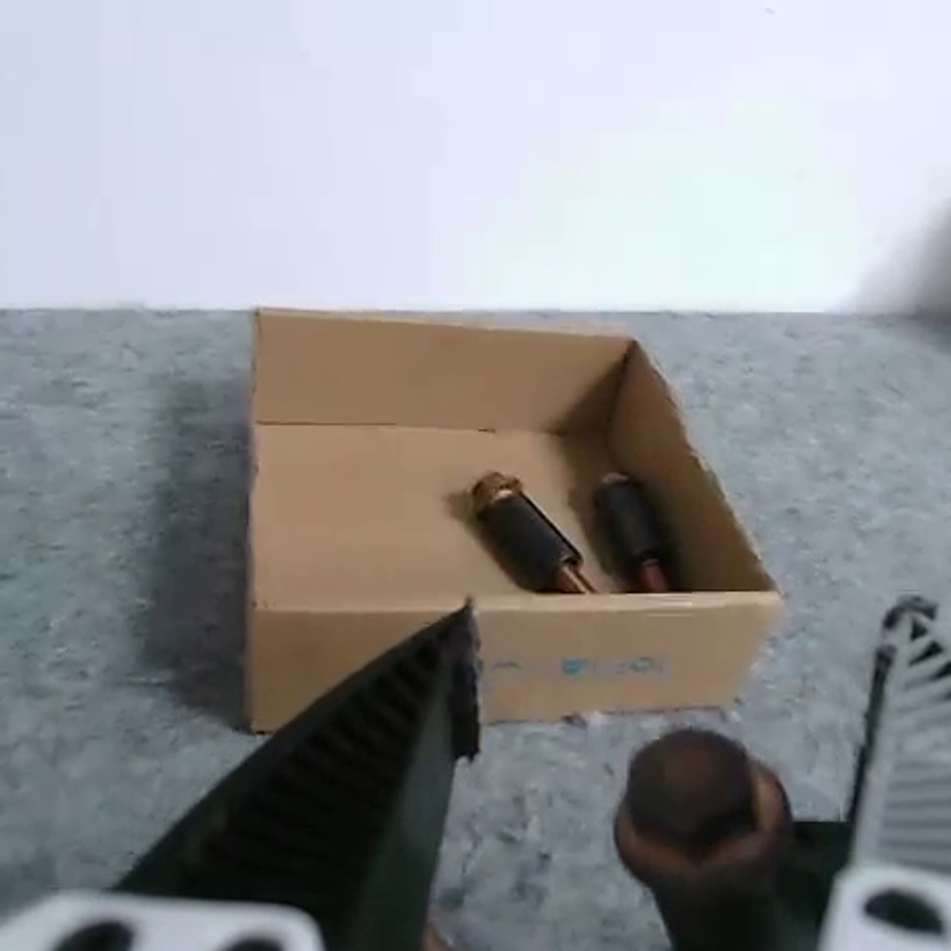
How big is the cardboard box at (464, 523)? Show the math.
Real size ~ 16.6 cm
Edges: (251, 520), (740, 528)
Size in the image = sqrt((740 - 251)**2 + (528 - 520)**2) = 489 px
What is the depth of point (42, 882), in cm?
21.7
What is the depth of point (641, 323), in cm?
50.0
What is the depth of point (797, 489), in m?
0.41
